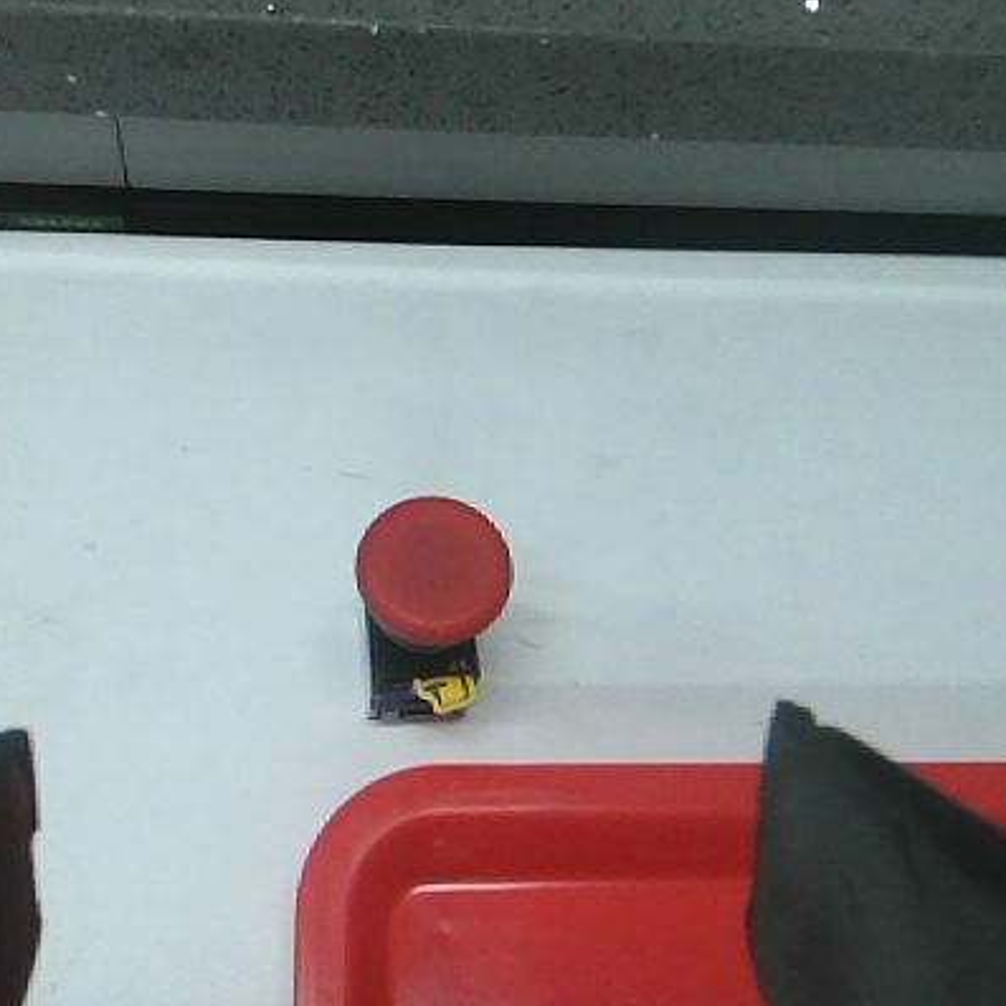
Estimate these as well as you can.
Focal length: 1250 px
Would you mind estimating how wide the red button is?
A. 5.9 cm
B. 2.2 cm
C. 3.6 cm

C

